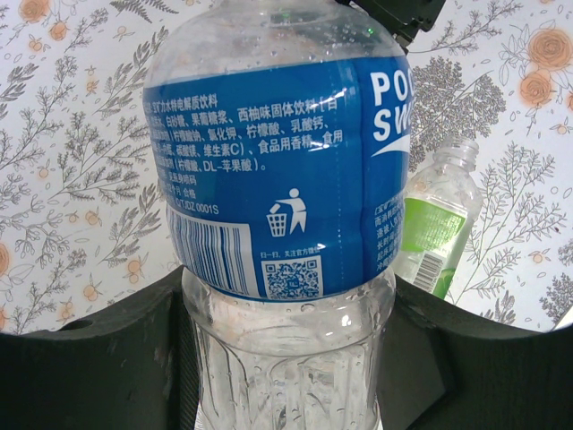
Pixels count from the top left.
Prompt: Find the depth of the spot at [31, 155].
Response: ~0.34 m

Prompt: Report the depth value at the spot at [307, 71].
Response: ~0.06 m

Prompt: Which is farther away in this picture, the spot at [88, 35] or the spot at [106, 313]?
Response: The spot at [88, 35]

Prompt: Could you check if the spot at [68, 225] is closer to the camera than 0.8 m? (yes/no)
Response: Yes

